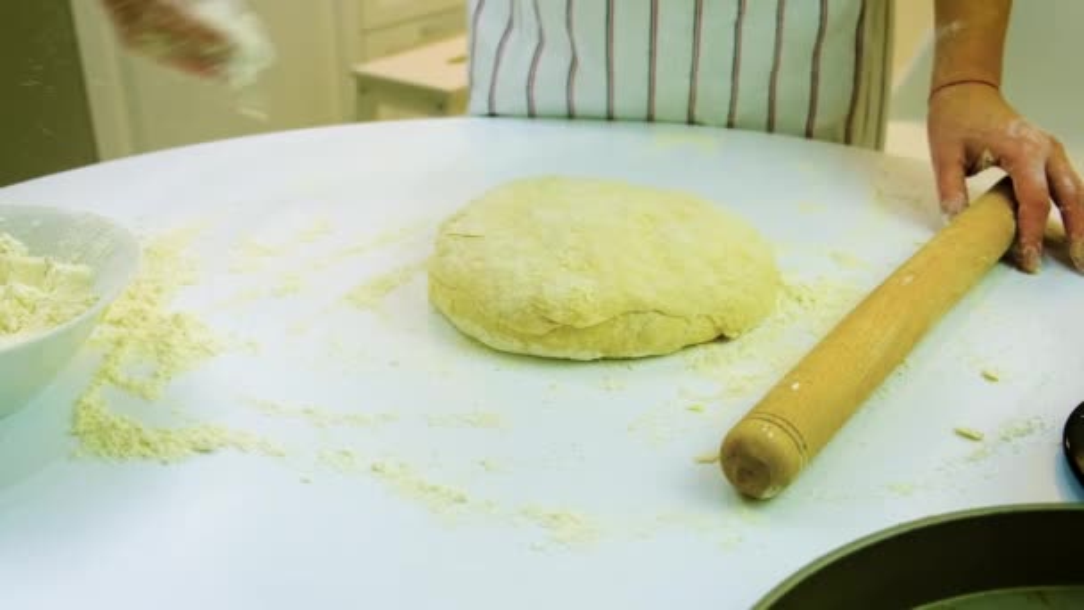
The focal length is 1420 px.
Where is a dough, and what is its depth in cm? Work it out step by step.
Position in the image: (598, 270)
Endpoints: (430, 266), (776, 277)
Apparent size = √((776 - 430)² + (277 - 266)²) = 346 px
Physical size ≈ 26.6 cm
Distance from the camera = focal length · physical size / apparent size = 1420 · 26.6 / 346 = 109.2 cm
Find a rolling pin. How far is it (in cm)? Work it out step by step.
Position in the image: (863, 350)
Endpoints: (731, 482), (1013, 200)
Apparent size = √((1013 - 731)² + (482 - 200)²) = 399 px
Physical size ≈ 27.7 cm
Distance from the camera = focal length · physical size / apparent size = 1420 · 27.7 / 399 = 98.6 cm
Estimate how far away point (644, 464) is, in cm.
96.1
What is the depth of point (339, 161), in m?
1.380
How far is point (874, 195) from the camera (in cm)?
132.5
